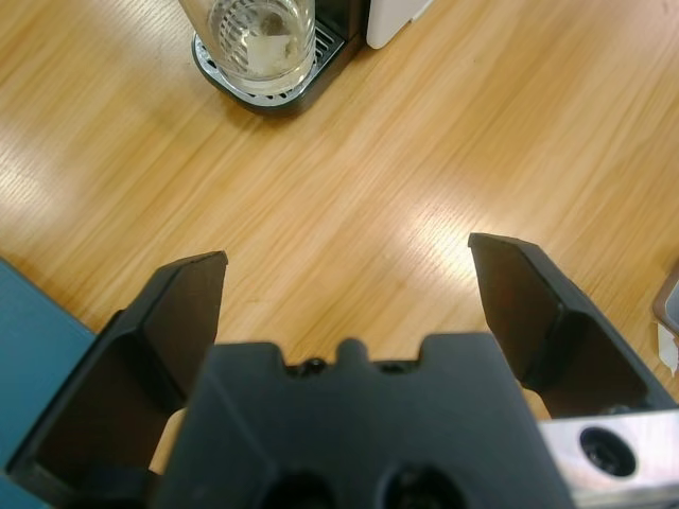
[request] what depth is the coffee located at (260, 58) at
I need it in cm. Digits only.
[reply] 16.6
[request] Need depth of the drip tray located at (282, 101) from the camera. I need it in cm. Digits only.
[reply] 19.9
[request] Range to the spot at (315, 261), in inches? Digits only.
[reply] 8.6
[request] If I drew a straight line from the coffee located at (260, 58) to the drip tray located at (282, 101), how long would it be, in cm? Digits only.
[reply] 3.4
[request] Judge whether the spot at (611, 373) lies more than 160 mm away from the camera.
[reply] No.
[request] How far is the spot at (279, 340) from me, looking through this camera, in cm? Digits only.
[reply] 21.2
